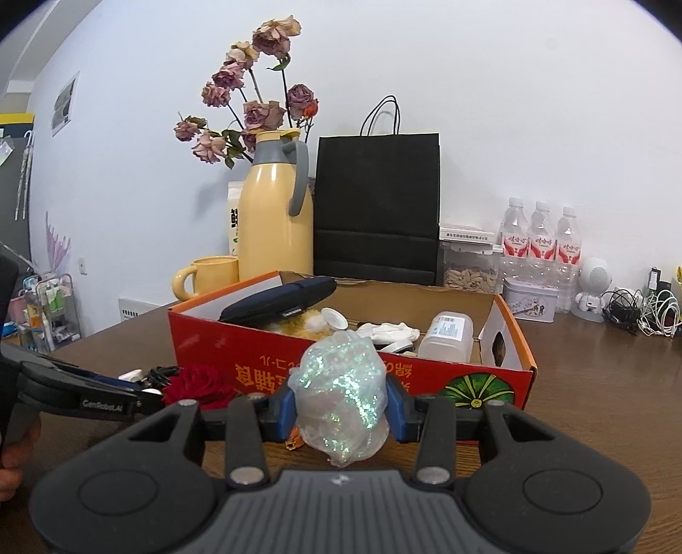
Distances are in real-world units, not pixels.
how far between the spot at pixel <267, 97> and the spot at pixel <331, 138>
Around 11.9 inches, point to point.
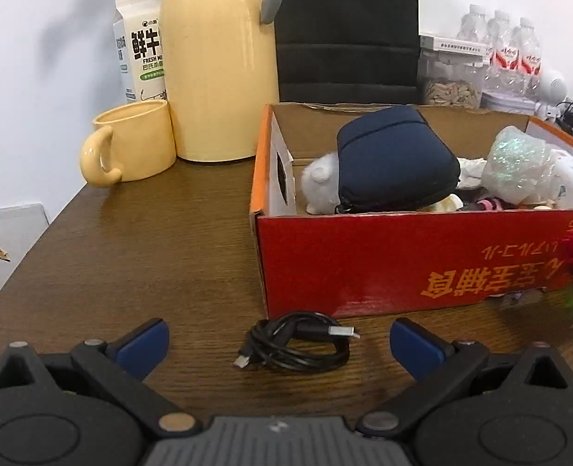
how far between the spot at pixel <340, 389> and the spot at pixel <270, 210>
Around 3.8 inches, point to point.
